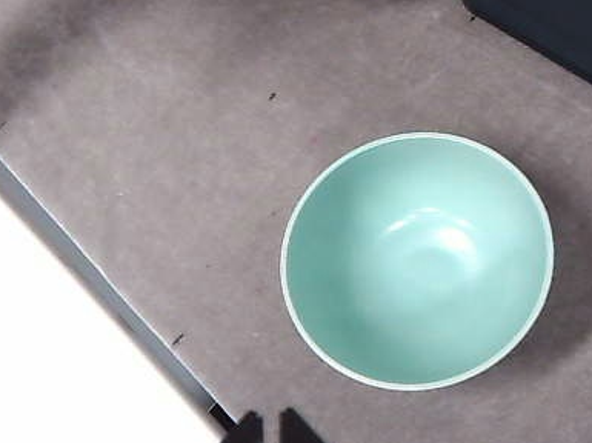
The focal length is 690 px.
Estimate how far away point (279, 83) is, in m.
0.424
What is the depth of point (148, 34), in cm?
47.3
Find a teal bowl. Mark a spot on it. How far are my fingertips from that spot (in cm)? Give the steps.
Where the fingertips would meet: at (273, 433), depth ≈ 12.3 cm
Teal bowl: at (417, 262), depth ≈ 36.1 cm
Ahead = object depth − fingertip depth = 36.1 − 12.3 = 23.8 cm
Right of the fingertips ≈ 7.7 cm
Down from the fingertips ≈ -3.2 cm
Straight-line distance = √(ahead² + right² + down²) = √(23.8² + 7.7² + (-3.2)²) = 25.2 cm
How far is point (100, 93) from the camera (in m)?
0.473
